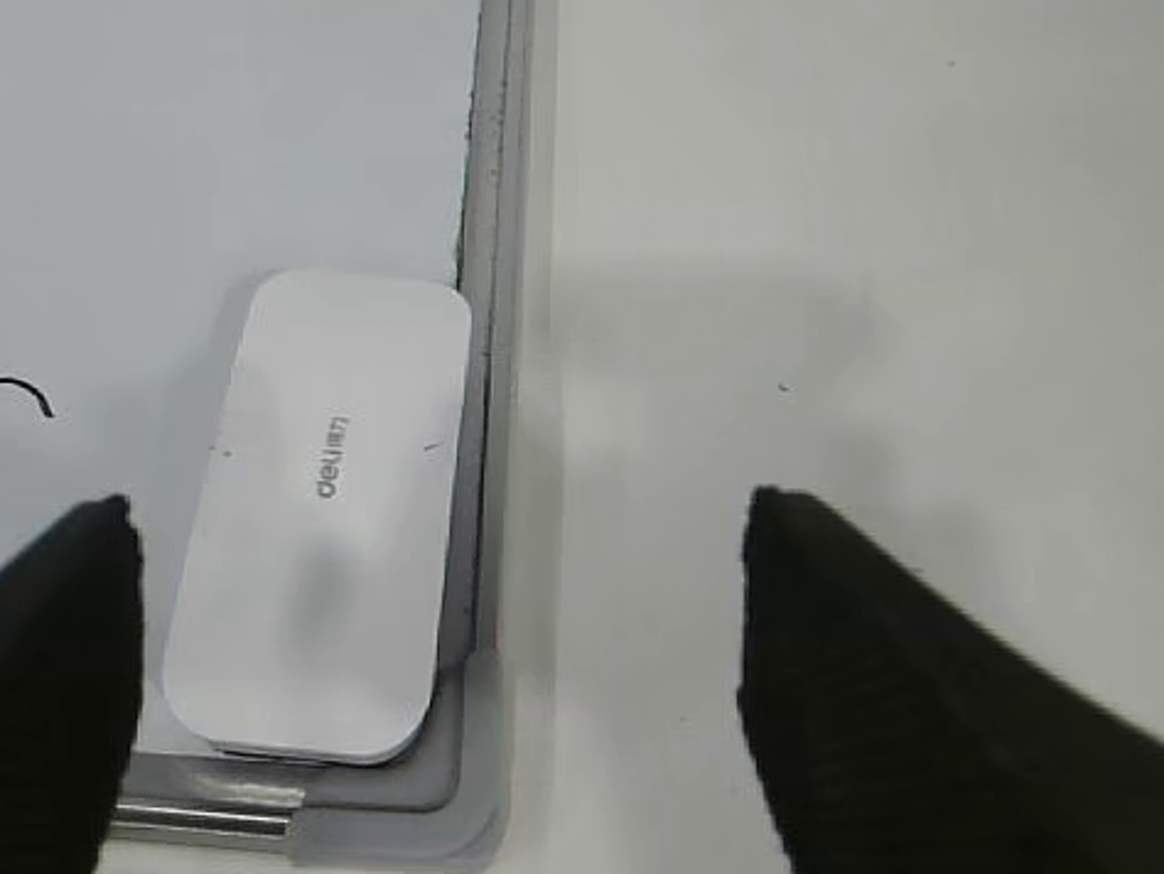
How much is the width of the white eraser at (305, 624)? 6.0 cm, roughly.
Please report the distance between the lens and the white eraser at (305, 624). It's roughly 27.5 cm from the lens.
